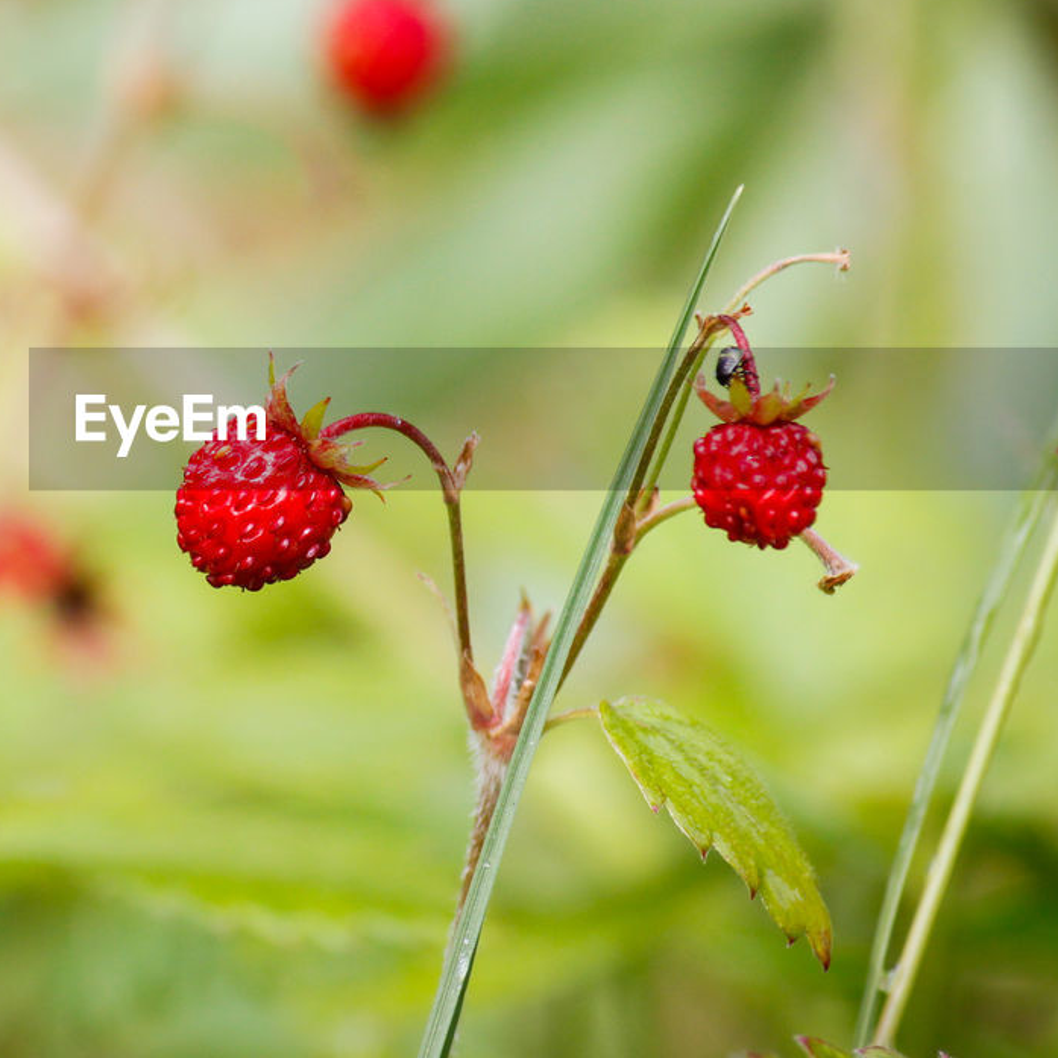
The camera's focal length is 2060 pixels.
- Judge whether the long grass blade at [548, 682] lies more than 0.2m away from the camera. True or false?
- false
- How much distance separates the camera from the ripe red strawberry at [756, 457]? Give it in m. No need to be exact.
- 0.15m
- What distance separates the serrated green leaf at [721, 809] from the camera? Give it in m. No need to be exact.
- 0.14m
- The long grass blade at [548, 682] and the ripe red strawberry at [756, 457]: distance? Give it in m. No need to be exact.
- 0.02m
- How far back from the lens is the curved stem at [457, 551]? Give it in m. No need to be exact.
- 0.14m
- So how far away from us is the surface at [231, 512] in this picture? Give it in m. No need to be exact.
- 0.15m
